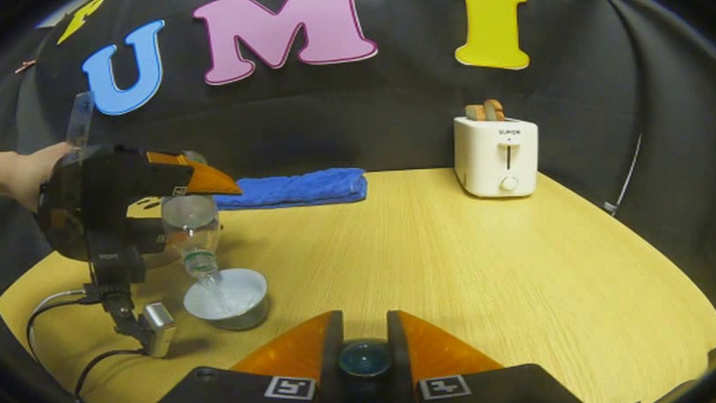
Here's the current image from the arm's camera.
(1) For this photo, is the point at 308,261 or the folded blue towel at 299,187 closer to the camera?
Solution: the point at 308,261
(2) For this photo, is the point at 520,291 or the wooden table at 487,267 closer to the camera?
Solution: the point at 520,291
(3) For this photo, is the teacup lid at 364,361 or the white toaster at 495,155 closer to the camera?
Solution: the teacup lid
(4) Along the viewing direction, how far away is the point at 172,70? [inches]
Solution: 18 inches
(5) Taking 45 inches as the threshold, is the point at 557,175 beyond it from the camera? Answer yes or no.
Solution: no
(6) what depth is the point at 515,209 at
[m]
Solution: 0.38 metres
